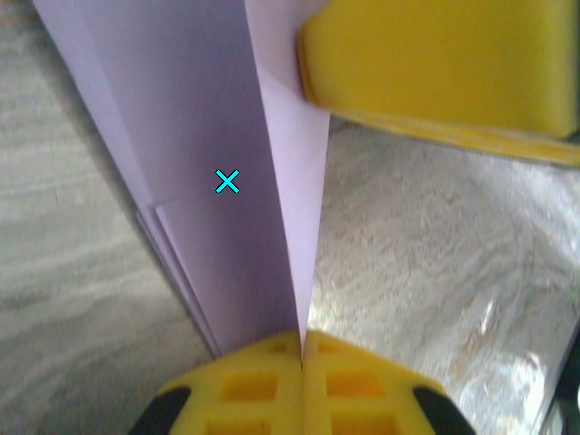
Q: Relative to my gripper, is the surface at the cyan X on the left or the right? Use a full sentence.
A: From the hand's current position, the surface at the cyan X is to the left.
